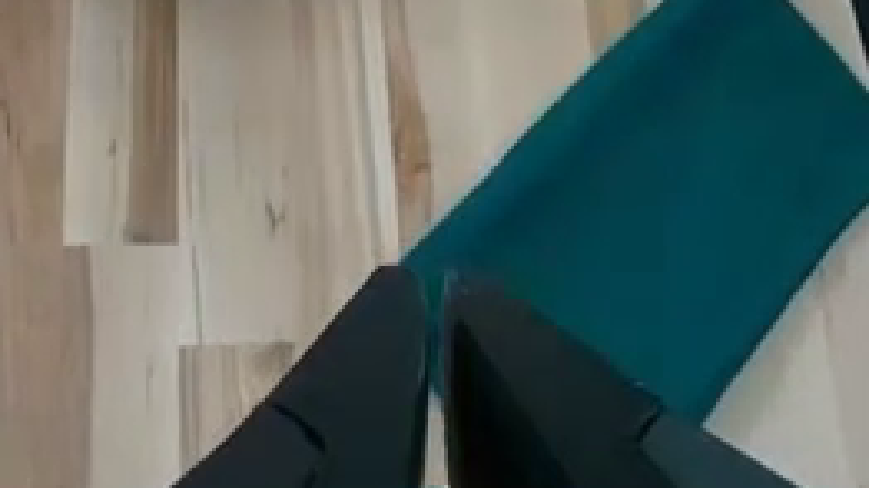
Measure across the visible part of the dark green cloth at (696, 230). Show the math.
Actual size ~ 12.2 cm
Opposite edges: (562, 100), (779, 311)
Apparent size = sqrt((779 - 562)**2 + (311 - 100)**2) = 303 px
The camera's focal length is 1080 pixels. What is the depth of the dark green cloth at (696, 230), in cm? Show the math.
Distance = focal length * actual size / apparent size = 1080 * 12.2 / 303 = 43.5 cm
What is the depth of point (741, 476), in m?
0.065
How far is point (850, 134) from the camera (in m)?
0.467
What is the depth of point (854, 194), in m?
0.458
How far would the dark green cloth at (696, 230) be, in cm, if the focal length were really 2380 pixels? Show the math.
Distance = focal length * actual size / apparent size = 2380 * 12.2 / 303 = 95.8 cm
